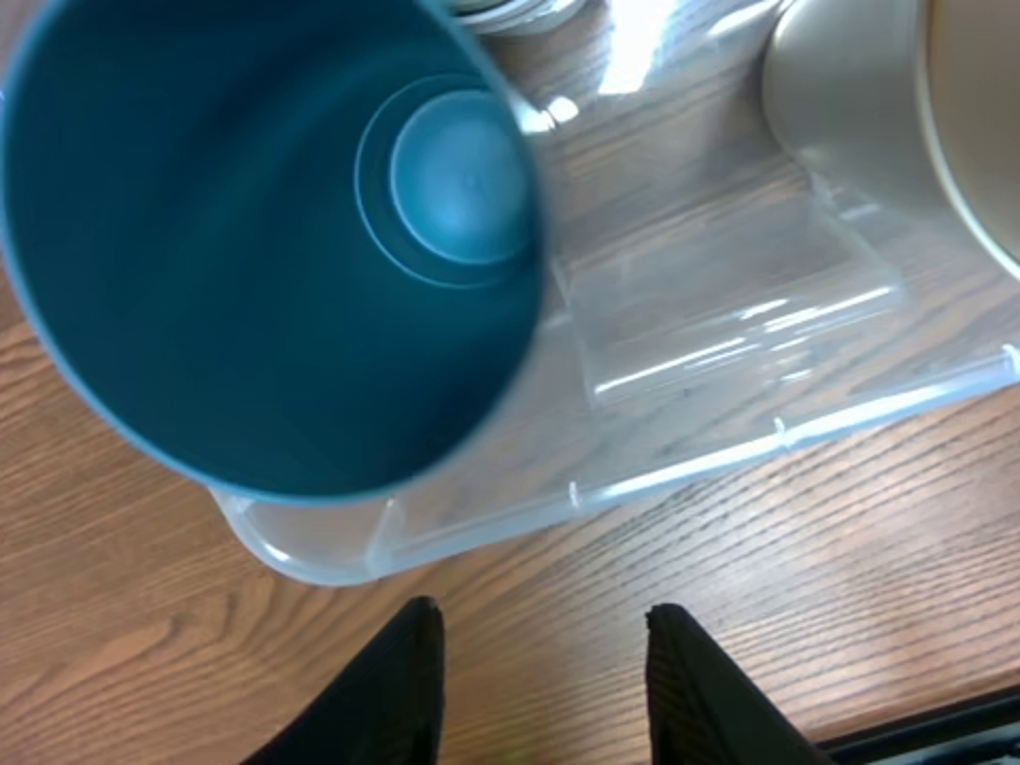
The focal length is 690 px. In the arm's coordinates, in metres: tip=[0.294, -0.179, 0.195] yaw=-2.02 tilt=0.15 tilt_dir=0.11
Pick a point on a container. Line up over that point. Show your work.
Container: pixel (772, 317)
Going straight down, the gripper lands at: (587, 307)
Error right in the picture ≈ 0.076 m
Error up in the picture ≈ -0.002 m
Picture right, in the arm's axes = (cos(yaw), sin(yaw)) = (cos(-2.02), sin(-2.02)) = (-0.434, -0.901)
Picture up, in the arm's axes = (-sin(yaw), cos(yaw)) = (0.901, -0.434)
Move = error right × picture right + error up × picture up = 0.076 × (-0.434, -0.901) + (-0.002) × (0.901, -0.434) = (-0.035, -0.068) m
Target = tip + move = (0.294, -0.179) + (-0.035, -0.068) = (0.259, -0.247) m
Distance to move = √((-0.035)² + (-0.068)²) = 0.076 m
Lined up before moving (within 0.02 m)? 0.076 ≥ 0.02, so no
